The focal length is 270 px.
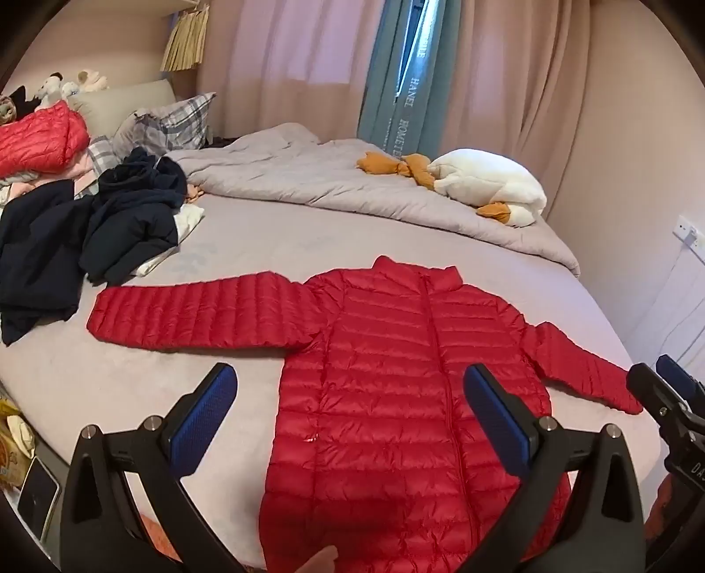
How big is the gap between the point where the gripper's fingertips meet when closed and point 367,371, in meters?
0.226

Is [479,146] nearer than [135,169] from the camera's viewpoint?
No

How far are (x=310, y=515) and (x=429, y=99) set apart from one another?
1.575 m

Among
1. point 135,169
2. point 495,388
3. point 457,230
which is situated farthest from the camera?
point 457,230

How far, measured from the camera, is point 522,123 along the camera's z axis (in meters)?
1.081

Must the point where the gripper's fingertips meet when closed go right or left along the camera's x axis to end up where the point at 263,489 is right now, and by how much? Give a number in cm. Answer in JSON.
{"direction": "left", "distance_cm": 9.6}

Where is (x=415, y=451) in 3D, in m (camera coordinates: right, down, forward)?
(0.070, 0.180, 0.256)

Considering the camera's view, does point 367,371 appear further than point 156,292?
No

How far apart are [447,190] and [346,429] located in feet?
2.813

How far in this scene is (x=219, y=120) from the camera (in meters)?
1.215

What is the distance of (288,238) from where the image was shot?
2.074 feet

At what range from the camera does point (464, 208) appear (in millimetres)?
850

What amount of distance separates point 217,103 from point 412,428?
1.728m

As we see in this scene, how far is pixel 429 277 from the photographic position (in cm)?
53.0

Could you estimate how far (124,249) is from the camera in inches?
16.12

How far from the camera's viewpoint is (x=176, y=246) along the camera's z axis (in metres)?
0.537

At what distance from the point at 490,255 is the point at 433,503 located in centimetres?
70.7

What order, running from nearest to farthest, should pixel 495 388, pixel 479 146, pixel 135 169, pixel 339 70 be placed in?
1. pixel 495 388
2. pixel 135 169
3. pixel 339 70
4. pixel 479 146

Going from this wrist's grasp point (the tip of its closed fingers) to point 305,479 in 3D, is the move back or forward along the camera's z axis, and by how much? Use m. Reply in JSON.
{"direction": "forward", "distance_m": 0.098}

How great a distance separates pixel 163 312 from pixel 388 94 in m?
1.381

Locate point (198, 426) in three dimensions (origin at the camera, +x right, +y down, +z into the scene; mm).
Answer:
(-52, 46, 72)

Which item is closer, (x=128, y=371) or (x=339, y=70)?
(x=128, y=371)

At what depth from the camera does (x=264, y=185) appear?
0.765 m

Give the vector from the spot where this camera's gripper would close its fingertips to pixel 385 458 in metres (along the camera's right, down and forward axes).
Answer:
(0.036, 0.147, 0.119)

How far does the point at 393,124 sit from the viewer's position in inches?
49.40

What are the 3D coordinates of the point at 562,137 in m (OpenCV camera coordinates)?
(1.250, -0.904, 1.052)

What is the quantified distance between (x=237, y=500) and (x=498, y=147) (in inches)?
67.97
